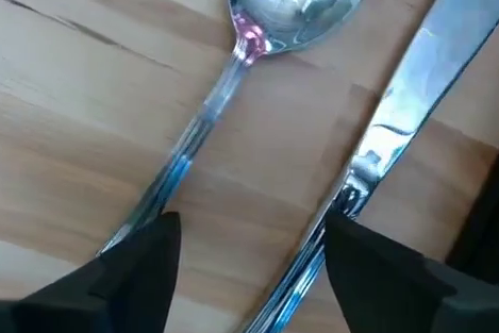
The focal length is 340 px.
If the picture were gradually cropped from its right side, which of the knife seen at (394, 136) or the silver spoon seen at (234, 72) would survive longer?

the silver spoon

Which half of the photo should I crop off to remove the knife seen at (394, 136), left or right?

right

